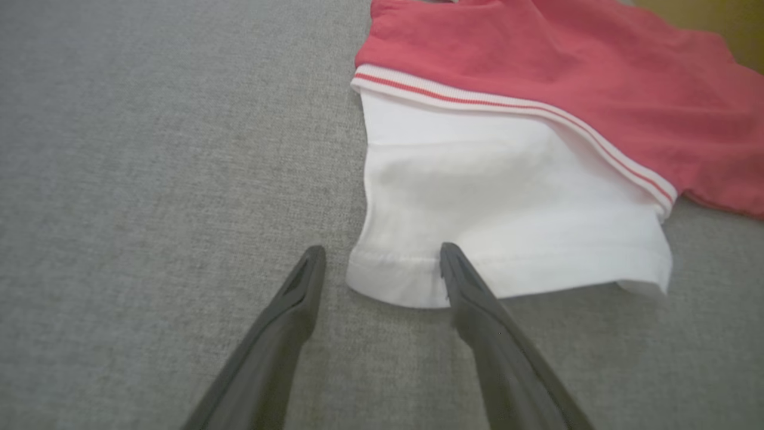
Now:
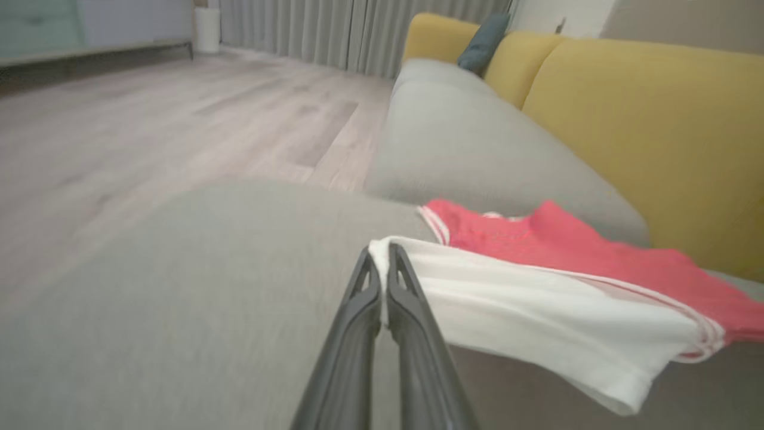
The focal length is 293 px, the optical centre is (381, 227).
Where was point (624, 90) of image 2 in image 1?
out of view
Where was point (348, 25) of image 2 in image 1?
out of view
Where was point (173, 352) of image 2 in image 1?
[122, 15]
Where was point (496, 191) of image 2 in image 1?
out of view
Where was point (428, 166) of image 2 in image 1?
out of view
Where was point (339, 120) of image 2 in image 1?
out of view
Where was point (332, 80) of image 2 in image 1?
out of view
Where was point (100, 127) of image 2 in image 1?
out of view
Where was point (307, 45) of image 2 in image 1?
out of view
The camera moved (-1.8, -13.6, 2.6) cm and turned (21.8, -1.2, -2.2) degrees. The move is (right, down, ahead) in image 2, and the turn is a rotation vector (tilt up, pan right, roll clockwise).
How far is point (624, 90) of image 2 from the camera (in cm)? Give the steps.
In image 1: out of view, so can't triangulate
Depth by eye ≈ 76.6 cm
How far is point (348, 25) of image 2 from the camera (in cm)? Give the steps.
In image 1: out of view, so can't triangulate
Depth by eye ≈ 307.4 cm
